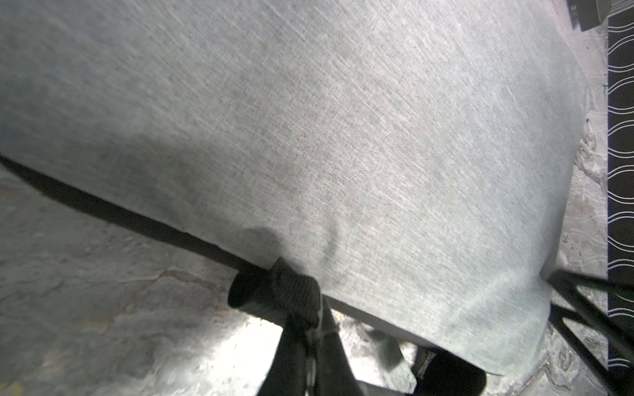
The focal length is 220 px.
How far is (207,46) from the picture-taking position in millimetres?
88

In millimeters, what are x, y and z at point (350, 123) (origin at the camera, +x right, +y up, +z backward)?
(18, 31, -107)

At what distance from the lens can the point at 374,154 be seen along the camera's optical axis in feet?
0.367

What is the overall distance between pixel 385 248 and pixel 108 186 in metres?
0.126

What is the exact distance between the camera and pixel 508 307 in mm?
177

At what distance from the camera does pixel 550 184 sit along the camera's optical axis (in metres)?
0.196

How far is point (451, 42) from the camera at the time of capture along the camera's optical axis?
127mm

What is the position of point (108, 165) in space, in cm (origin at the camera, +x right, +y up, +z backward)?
(-7.8, 0.9, -8.3)

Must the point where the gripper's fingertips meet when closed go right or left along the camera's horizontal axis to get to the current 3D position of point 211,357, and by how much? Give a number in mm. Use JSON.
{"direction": "left", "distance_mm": 48}

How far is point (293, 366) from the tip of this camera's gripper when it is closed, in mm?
34

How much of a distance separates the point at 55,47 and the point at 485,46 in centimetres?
21.1

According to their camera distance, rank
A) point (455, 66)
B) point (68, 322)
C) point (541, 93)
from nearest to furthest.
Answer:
point (68, 322), point (455, 66), point (541, 93)

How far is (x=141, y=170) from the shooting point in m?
0.087

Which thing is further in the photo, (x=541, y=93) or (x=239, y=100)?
(x=541, y=93)

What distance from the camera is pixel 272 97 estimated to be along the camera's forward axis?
0.318 feet

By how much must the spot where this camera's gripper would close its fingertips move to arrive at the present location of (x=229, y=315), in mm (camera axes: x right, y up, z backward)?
(-41, -6, -12)

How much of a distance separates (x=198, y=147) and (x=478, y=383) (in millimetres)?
235

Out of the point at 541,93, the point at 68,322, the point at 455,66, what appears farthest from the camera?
the point at 541,93

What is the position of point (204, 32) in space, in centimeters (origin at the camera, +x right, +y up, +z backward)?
(-4.3, 5.8, -8.7)

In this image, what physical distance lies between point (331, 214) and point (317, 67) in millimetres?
64

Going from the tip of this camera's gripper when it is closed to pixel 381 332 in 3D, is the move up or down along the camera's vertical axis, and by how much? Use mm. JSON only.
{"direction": "down", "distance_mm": 32}

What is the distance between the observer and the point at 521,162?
0.550 feet

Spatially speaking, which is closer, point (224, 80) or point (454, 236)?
point (224, 80)

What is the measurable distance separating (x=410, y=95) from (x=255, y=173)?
0.090m

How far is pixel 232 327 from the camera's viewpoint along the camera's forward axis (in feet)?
0.353

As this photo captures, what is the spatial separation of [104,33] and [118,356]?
0.114m
